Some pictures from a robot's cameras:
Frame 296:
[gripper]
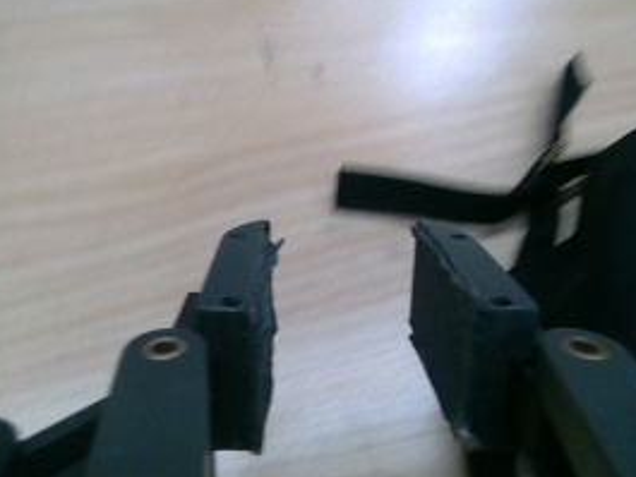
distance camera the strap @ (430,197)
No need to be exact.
Around 21 centimetres.
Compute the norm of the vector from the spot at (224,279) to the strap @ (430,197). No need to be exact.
Around 14 centimetres.
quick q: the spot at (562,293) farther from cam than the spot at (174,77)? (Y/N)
N.
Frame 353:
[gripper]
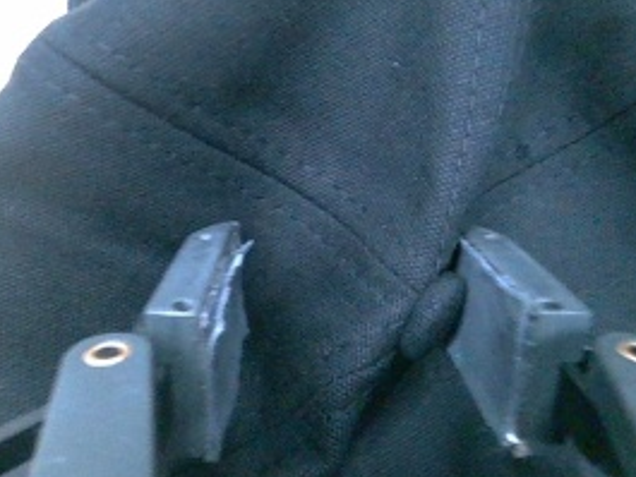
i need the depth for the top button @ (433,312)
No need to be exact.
Around 9 centimetres.
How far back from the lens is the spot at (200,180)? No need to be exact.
Around 9 centimetres.
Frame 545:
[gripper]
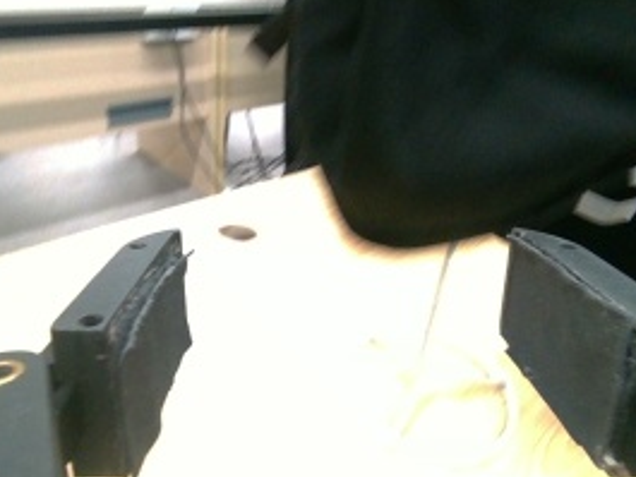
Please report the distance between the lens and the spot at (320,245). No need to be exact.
Around 59 centimetres.
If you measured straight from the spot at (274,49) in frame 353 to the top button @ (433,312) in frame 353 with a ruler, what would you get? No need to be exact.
Around 5 centimetres.
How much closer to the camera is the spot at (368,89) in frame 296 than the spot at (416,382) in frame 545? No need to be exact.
18 centimetres.
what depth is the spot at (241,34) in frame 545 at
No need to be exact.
Around 168 centimetres.
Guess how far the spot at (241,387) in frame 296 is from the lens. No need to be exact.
Around 8 centimetres.
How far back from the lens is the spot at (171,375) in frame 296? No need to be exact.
Around 6 centimetres.
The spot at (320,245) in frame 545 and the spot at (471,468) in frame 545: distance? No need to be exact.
Around 29 centimetres.
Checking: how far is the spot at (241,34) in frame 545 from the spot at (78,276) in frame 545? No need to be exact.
Around 138 centimetres.
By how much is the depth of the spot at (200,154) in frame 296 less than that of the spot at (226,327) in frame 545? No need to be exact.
24 centimetres.
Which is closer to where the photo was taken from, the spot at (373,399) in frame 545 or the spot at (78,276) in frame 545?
The spot at (373,399) in frame 545.
